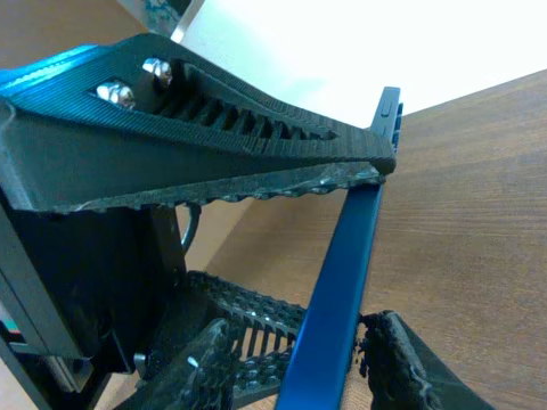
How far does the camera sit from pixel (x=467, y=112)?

Roughly 496 millimetres.

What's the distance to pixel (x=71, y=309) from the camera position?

Roughly 91 millimetres.

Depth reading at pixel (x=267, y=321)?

Roughly 147 millimetres.

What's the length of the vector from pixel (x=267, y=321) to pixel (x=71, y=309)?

Roughly 75 millimetres.

